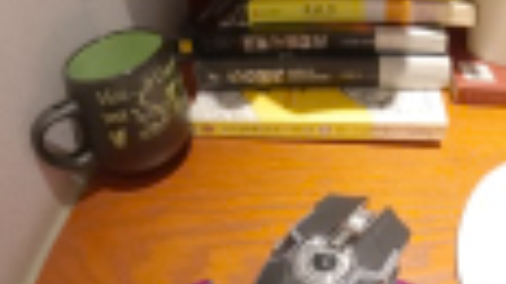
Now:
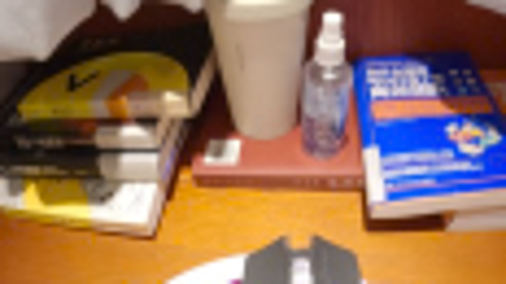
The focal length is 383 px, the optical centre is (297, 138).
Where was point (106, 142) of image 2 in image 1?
[389, 42]
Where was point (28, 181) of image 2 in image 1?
[252, 92]
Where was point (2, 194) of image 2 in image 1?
[208, 108]
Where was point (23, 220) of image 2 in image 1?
[247, 137]
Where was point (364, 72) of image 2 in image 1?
out of view
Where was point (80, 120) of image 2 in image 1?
[344, 22]
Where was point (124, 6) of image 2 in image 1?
out of view
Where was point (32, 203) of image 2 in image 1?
[271, 112]
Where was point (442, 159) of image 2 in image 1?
out of view
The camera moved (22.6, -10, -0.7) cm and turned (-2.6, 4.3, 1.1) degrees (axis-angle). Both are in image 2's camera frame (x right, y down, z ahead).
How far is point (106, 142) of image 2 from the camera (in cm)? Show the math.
Same point in image 1: (389, 42)
Lens distortion: too large to triangulate
Depth by eye ≈ 31.7 cm
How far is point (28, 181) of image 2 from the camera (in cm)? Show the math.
Same point in image 1: (252, 92)
Lens distortion: too large to triangulate
Depth by eye ≈ 33.4 cm
